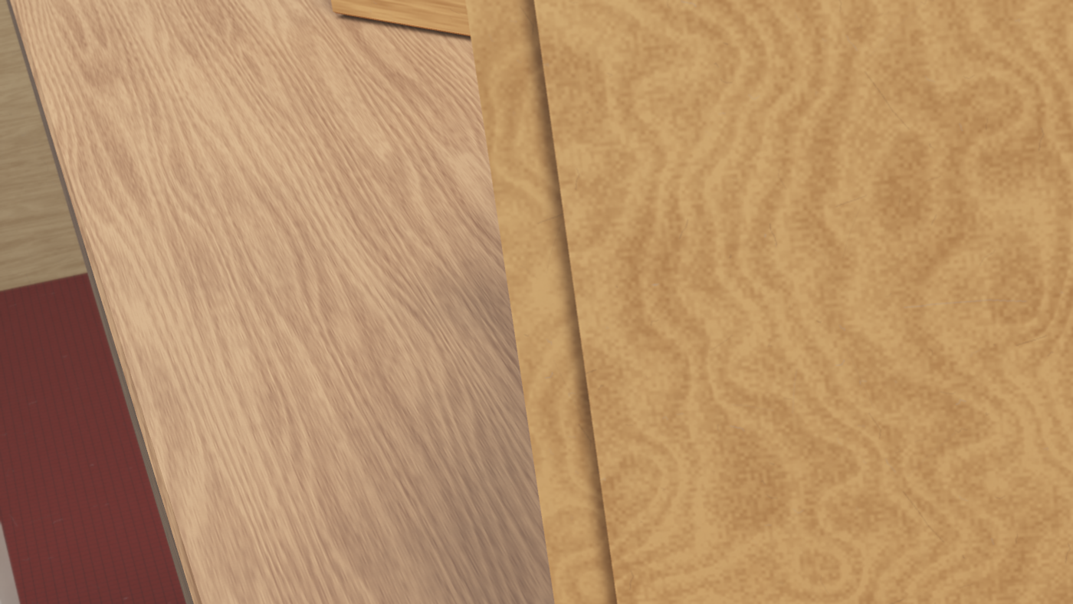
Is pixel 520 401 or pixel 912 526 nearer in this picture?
pixel 912 526

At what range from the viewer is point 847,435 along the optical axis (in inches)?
21.89

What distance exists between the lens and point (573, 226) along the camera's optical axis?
0.544 m

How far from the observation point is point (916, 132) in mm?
528

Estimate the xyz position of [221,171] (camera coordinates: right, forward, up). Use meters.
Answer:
(-0.123, 1.043, 0.051)

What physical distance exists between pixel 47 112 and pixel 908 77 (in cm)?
68.9

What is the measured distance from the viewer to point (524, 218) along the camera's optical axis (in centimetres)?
55.0

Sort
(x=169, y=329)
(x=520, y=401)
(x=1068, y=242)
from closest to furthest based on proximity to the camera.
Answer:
(x=1068, y=242), (x=520, y=401), (x=169, y=329)

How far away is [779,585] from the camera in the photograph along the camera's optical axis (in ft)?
1.875

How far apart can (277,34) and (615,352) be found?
2.241 ft

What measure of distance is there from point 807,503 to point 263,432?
283mm

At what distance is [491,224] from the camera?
94.8 centimetres

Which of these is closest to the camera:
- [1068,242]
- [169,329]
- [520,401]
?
[1068,242]

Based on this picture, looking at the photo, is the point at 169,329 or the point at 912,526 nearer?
the point at 912,526

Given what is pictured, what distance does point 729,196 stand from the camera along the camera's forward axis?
53.8 cm

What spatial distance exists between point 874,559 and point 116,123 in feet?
2.034

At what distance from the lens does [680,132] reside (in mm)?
534

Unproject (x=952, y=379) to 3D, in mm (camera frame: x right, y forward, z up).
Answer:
(86, 548, -16)

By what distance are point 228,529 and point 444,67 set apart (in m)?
0.417

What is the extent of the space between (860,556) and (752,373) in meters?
0.048

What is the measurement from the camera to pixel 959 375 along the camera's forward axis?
548mm

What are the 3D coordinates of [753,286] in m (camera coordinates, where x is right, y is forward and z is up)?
(0.044, 0.545, 0.003)

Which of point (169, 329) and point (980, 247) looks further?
point (169, 329)
